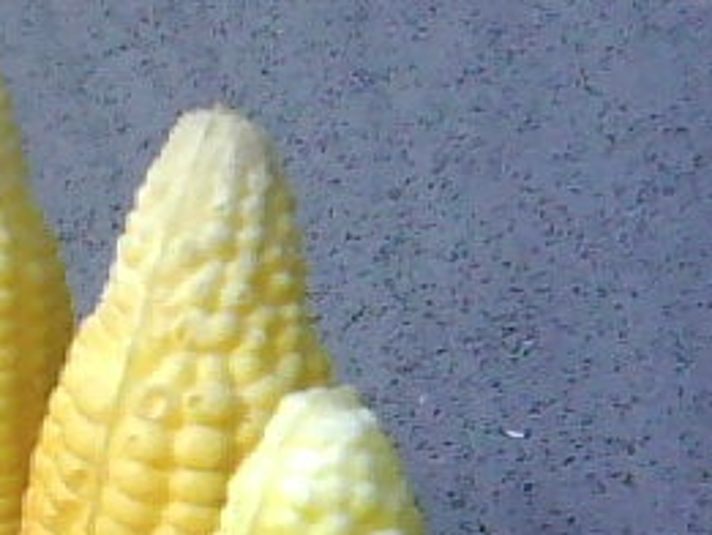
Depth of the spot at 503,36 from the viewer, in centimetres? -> 52.2 cm, roughly.
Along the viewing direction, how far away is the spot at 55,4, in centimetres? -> Roughly 58.5 cm.
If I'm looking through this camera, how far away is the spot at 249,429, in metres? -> The spot at 249,429 sits about 0.174 m away.
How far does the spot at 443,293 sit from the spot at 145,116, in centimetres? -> Roughly 15.4 cm.
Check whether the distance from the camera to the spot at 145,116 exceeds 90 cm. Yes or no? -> no
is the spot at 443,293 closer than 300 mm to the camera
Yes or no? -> no
